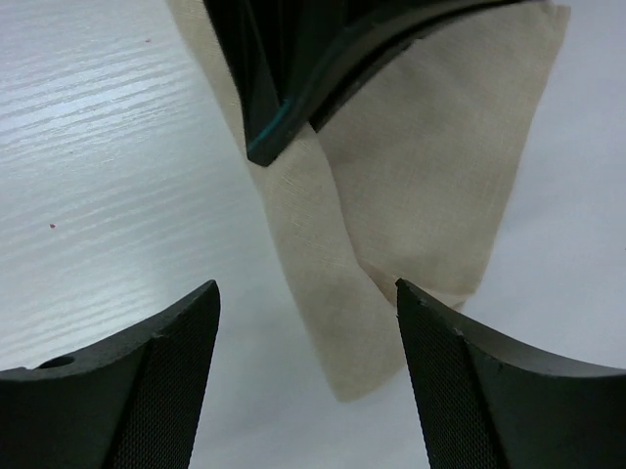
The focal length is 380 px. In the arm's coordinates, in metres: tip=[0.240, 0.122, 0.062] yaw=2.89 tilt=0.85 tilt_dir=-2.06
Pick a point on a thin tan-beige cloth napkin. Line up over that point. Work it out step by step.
Thin tan-beige cloth napkin: pixel (392, 194)
Spot straight below the gripper: (285, 274)
Error right in the picture: about 0.063 m
Error up in the picture: about 0.040 m
Picture right, in the arm's axes = (cos(yaw), sin(yaw)) = (cos(2.89), sin(2.89)) = (-0.969, 0.249)
Picture up, in the arm's axes = (-sin(yaw), cos(yaw)) = (-0.249, -0.969)
Move = error right * picture right + error up * picture up = 0.063 * (-0.969, 0.249) + 0.040 * (-0.249, -0.969) = (-0.071, -0.023) m
Target = tip + move = (0.240, 0.122) + (-0.071, -0.023) = (0.169, 0.099) m
Distance to move = sqrt((-0.071)^2 + (-0.023)^2) = 0.075 m
Lined up before the move (within 0.02 m)? 0.075 >= 0.02, so no
